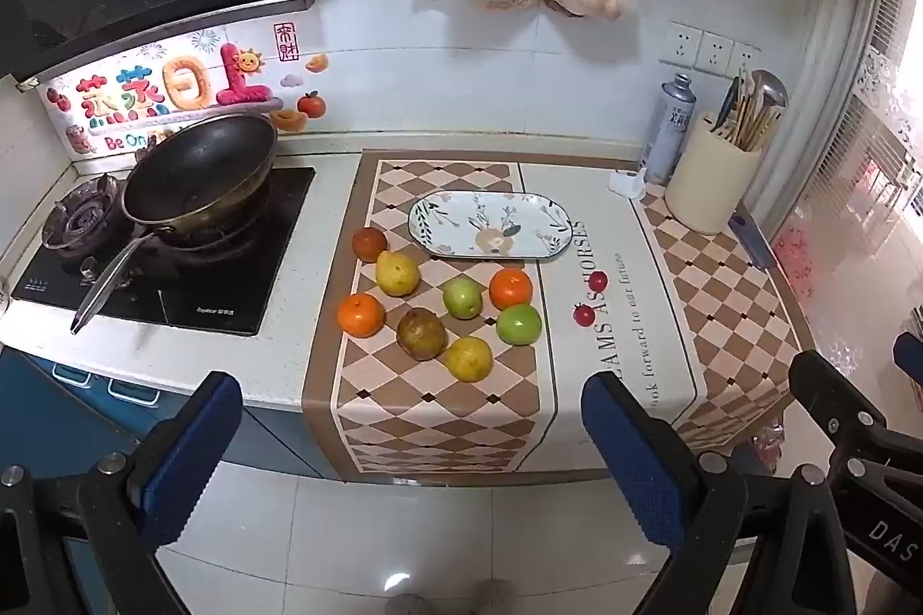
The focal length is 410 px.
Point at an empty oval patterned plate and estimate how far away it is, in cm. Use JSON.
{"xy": [490, 225], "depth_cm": 69.2}
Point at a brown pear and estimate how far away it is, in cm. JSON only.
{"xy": [422, 333], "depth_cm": 50.5}
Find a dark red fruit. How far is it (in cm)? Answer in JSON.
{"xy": [370, 242], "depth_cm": 62.6}
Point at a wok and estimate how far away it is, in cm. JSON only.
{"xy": [201, 180], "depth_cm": 72.5}
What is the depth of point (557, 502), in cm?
102.1
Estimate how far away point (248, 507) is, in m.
1.03
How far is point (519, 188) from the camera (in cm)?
77.1
